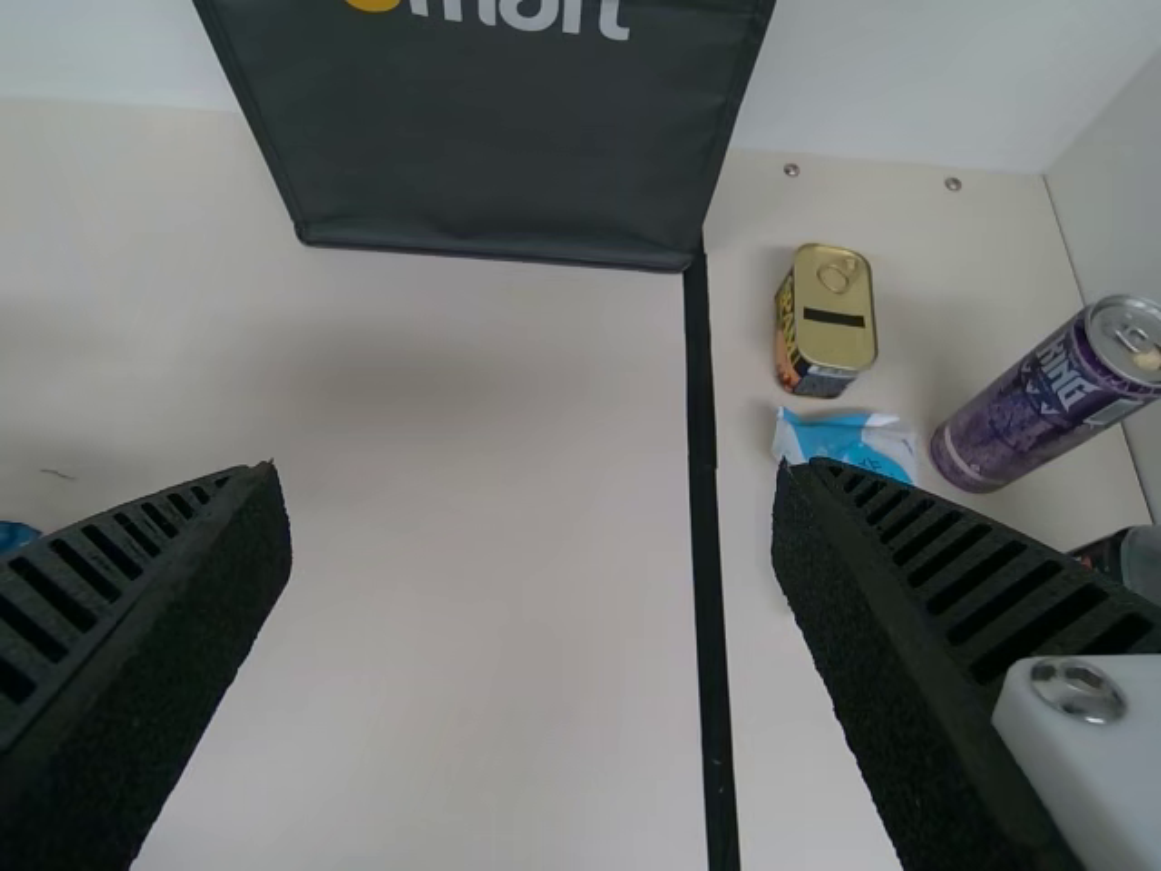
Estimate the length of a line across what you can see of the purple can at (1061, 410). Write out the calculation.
Actual size ≈ 5.7 cm
Edges: (1027, 352), (1081, 443)
Size in the image = √((1081 − 1027)² + (443 − 352)²) = 106 px
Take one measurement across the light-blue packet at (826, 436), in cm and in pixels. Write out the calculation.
Actual size ≈ 8.7 cm
Edges: (776, 428), (917, 452)
Size in the image = √((917 − 776)² + (452 − 428)²) = 143 px
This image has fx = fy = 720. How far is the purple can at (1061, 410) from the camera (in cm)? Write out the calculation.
Depth = focal length × actual size ÷ size in the image = 720 × 5.7 ÷ 106 = 38.7 cm
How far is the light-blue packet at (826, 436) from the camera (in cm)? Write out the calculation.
Depth = focal length × actual size ÷ size in the image = 720 × 8.7 ÷ 143 = 43.8 cm
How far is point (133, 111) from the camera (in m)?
0.567
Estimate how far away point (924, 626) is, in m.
0.074
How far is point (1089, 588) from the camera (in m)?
0.074
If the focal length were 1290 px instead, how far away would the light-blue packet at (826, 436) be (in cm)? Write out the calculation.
Depth = focal length × actual size ÷ size in the image = 1290 × 8.7 ÷ 143 = 78.5 cm
